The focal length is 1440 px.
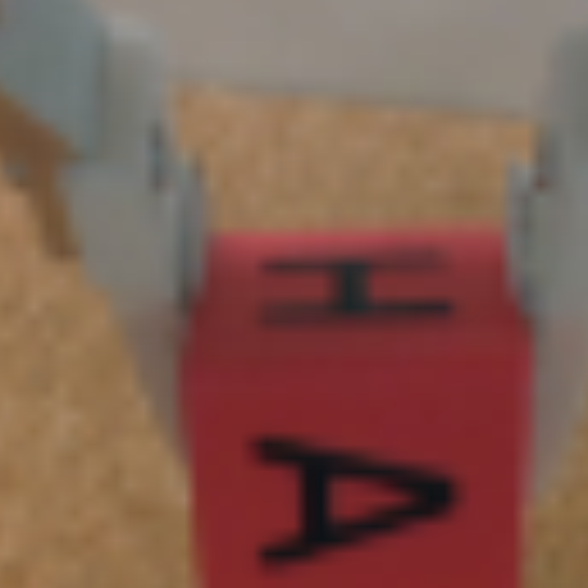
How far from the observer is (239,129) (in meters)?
0.34

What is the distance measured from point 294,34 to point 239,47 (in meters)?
0.01

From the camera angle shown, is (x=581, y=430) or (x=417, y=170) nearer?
(x=581, y=430)

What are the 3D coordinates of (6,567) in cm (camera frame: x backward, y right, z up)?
(-23.0, -4.5, -4.4)

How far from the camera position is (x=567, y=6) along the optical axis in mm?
351

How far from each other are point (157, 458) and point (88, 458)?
1.2 centimetres

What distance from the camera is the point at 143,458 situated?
0.824ft

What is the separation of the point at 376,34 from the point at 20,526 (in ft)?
0.55

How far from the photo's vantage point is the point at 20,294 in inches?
11.17

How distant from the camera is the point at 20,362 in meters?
0.27

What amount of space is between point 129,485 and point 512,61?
0.17 metres

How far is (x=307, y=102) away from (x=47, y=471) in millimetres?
136

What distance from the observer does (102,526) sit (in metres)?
0.24

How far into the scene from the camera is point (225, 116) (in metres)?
0.34

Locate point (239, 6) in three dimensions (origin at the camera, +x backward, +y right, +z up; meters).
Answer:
(-0.352, -0.013, 0.068)

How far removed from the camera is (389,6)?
0.35 m

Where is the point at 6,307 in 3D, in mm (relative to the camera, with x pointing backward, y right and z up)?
(-281, -55, -3)

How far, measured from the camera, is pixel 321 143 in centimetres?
33.9

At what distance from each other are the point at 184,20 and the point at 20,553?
0.533 feet
